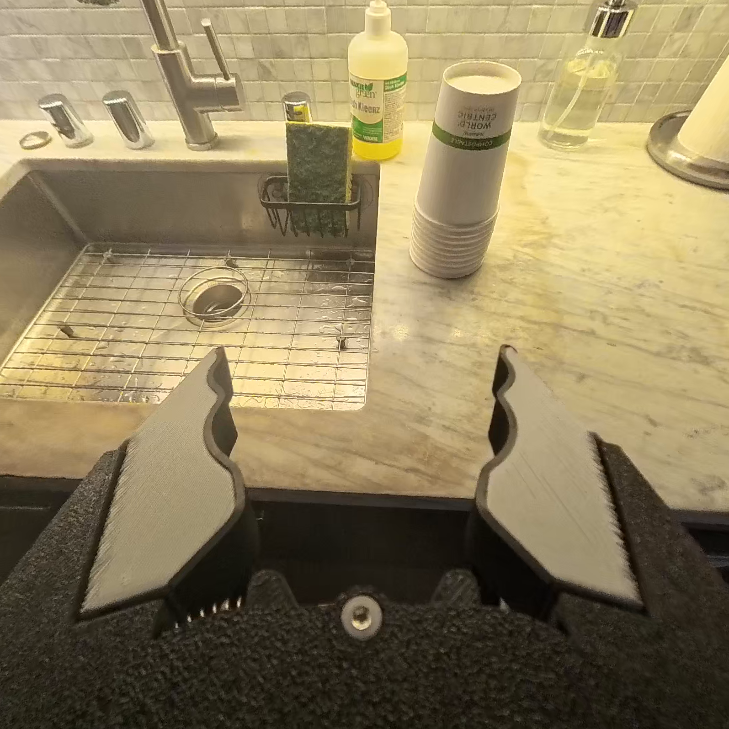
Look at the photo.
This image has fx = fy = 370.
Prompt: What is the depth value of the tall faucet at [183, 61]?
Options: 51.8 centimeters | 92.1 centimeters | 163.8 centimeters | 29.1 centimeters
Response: 51.8 centimeters

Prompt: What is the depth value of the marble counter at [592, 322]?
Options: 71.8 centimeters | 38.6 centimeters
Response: 38.6 centimeters

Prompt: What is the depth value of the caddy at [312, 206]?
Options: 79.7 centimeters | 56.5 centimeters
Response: 56.5 centimeters

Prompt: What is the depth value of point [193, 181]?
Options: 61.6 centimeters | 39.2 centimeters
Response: 61.6 centimeters

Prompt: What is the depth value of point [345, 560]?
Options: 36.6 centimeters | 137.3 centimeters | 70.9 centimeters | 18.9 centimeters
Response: 36.6 centimeters

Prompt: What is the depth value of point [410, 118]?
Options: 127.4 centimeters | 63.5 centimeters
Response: 63.5 centimeters

